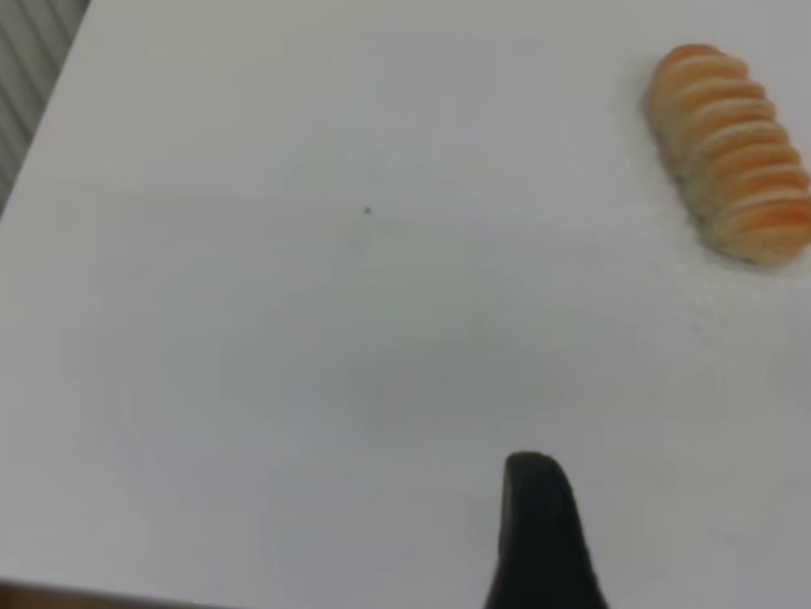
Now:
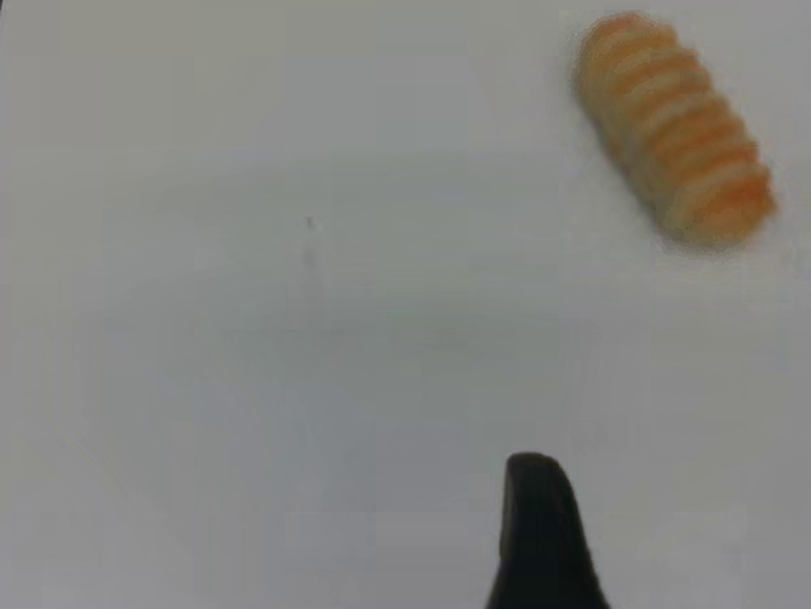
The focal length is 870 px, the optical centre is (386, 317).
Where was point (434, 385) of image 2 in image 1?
[467, 351]
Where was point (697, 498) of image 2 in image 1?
[705, 494]
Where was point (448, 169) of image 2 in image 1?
[511, 158]
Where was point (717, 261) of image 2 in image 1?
[755, 282]
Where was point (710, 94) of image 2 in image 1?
[772, 124]
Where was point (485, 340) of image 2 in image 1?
[523, 317]
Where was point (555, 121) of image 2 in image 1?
[619, 132]
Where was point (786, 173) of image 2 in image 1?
out of view
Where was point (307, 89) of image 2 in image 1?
[390, 67]
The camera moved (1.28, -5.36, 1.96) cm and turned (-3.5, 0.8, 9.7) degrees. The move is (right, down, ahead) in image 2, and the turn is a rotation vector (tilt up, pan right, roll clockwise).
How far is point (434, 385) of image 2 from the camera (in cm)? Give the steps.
Same point in image 1: (467, 351)
Lens distortion: small
Without the rotation = (467, 351) rotated by (3.5, -0.8, -9.7) degrees = (455, 285)
Disparity in y = 285 - 385 = -100 px
Pixels from centre = 285 - 317 = -32 px
Depth = (focal length · move down - pixels from centre · move ahead) / disparity = (870 · (-5.36) - (-32) · 1.96) / (-100) = (-4663.2 - (-62.72)) / (-100) = -4600.48 / (-100) = 46.0 cm
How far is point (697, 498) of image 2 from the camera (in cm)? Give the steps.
Same point in image 1: (705, 494)
Lens distortion: small
Without the rotation = (705, 494) rotated by (3.5, -0.8, -9.7) degrees = (709, 385)
Disparity in y = 385 - 498 = -113 px
Pixels from centre = 385 - 317 = 68 px
Depth = (focal length · move down - pixels from centre · move ahead) / disparity = (870 · (-5.36) - 68 · 1.96) / (-113) = (-4663.2 - 133.28) / (-113) = -4796.48 / (-113) = 42.4 cm
